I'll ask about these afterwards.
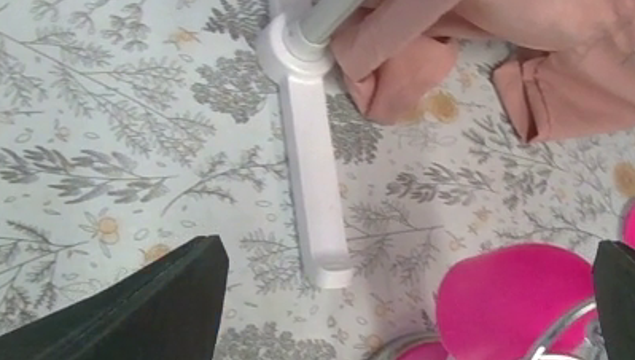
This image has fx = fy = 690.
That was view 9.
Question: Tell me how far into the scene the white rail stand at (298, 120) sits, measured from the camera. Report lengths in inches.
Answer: 20.3

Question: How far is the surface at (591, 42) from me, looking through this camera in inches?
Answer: 21.5

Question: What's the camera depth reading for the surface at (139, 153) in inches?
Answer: 19.0

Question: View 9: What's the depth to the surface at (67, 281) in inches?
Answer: 17.6

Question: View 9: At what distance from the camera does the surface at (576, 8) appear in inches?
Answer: 18.8

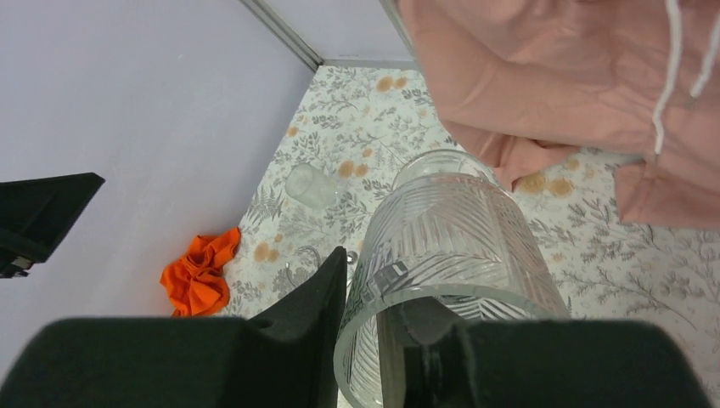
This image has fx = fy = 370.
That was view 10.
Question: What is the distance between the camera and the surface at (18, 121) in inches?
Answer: 23.1

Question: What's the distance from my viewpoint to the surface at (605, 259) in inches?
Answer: 18.1

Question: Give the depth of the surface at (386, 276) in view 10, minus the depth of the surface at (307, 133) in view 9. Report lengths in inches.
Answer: -16.2

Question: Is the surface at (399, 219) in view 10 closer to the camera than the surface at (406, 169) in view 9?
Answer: Yes.

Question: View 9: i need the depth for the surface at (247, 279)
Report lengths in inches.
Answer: 19.2

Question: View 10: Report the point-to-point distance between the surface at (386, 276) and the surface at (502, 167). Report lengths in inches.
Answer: 19.4

